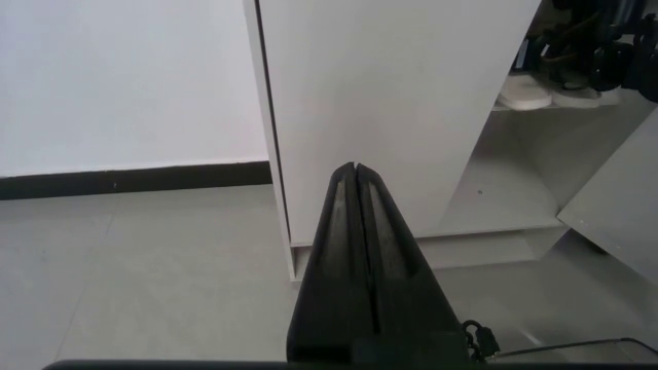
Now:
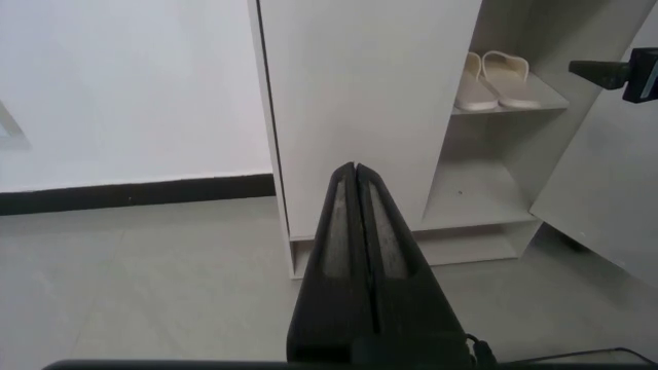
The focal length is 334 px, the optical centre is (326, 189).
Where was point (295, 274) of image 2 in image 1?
[296, 277]
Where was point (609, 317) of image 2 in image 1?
[634, 332]
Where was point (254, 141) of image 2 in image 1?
[251, 126]
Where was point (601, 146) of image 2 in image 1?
out of view
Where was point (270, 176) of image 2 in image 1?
[268, 166]
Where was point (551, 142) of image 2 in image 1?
[595, 144]
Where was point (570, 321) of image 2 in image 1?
[591, 335]
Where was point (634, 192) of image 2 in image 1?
out of view
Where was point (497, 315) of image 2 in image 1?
[512, 326]
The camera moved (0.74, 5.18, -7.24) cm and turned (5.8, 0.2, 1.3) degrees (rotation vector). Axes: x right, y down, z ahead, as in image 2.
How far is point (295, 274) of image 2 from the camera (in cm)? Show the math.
In image 1: (296, 277)
Lens distortion: small
With the camera's turn undone = (296, 277) rotated by (-5.8, -0.2, -1.3) degrees = (296, 315)
Shift in y = 315 - 274 = 41 px
Pixels from centre = 315 - 189 = 126 px
Depth = (focal length · move down - pixels from centre · move ahead) / shift = (334 · 5.18 - 126 · (-7.24)) / 41 = (1730.12 - (-912.24)) / 41 = 2642.36 / 41 = 64.4 cm
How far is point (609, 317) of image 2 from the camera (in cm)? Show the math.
In image 1: (634, 332)
Lens distortion: small
With the camera's turn undone = (634, 332) rotated by (-5.8, -0.2, -1.3) degrees = (651, 366)
Shift in y = 366 - 317 = 49 px
Pixels from centre = 366 - 189 = 177 px
Depth = (focal length · move down - pixels from centre · move ahead) / shift = (334 · 5.18 - 177 · (-7.24)) / 49 = (1730.12 - (-1281.48)) / 49 = 3011.6 / 49 = 61.5 cm
